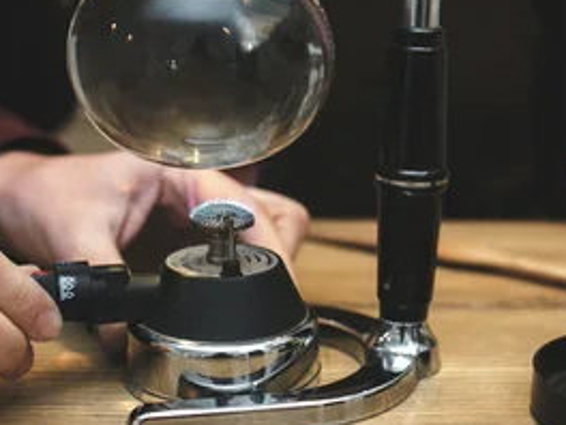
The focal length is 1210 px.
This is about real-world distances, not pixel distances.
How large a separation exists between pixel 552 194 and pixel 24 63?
0.59 metres

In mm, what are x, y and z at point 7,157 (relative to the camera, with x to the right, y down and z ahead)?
(-181, -36, 827)

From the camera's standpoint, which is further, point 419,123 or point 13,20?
point 13,20

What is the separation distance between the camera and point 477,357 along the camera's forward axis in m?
0.69

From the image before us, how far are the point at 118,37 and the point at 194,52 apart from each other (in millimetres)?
38

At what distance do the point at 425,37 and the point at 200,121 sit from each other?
0.13 m

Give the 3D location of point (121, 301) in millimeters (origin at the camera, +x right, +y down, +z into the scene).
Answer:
(-82, 45, 627)

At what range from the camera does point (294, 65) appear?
1.87ft

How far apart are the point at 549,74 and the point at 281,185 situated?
0.32m

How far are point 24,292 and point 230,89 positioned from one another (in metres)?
0.14

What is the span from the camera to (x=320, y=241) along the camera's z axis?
3.04 ft

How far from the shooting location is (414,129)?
2.02 ft

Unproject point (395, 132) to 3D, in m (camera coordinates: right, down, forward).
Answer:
(0.06, -0.04, 0.62)

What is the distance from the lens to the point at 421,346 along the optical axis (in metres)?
0.66

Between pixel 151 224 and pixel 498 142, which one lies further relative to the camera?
pixel 498 142

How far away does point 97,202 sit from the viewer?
29.4 inches

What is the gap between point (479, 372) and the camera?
0.66 metres

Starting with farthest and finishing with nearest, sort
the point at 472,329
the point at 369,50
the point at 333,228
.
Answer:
the point at 369,50 > the point at 333,228 > the point at 472,329

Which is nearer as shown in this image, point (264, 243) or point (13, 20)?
point (264, 243)

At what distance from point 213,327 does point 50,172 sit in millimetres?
209

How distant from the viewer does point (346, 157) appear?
1.24m

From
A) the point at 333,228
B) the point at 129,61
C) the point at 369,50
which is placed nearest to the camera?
the point at 129,61

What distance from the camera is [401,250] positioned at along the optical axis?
64cm
